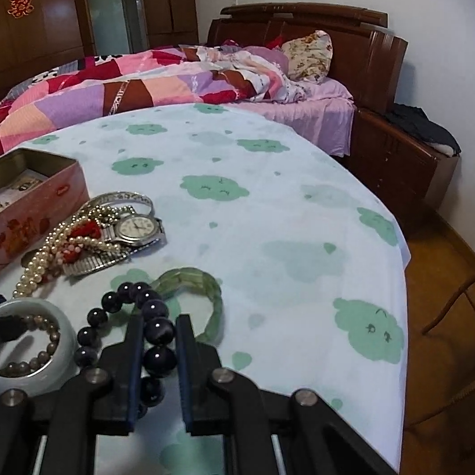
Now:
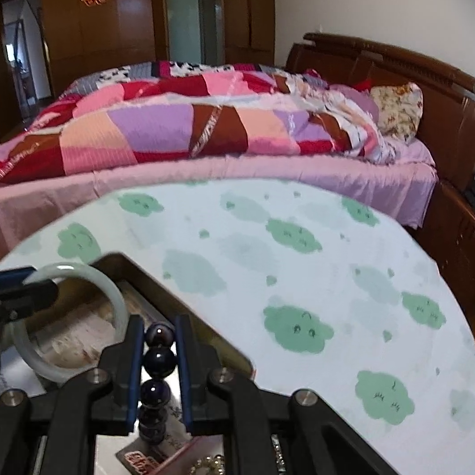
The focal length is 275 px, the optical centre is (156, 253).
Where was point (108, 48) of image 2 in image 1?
[39, 55]
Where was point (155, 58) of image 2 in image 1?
[83, 56]
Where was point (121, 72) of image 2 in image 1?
[50, 73]
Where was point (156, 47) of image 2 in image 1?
[84, 46]
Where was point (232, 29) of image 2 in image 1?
[154, 17]
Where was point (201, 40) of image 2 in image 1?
[127, 33]
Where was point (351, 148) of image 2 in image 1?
[255, 93]
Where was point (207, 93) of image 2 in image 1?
[120, 74]
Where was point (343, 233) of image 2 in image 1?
[189, 120]
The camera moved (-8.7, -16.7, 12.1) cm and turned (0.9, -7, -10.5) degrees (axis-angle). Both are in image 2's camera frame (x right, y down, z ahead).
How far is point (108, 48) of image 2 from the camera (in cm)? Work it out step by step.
Same point in image 1: (39, 55)
Lens distortion: too large to triangulate
Estimated depth: about 235.9 cm
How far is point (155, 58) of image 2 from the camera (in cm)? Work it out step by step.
Same point in image 1: (83, 56)
Lens distortion: too large to triangulate
Estimated depth: about 251.5 cm
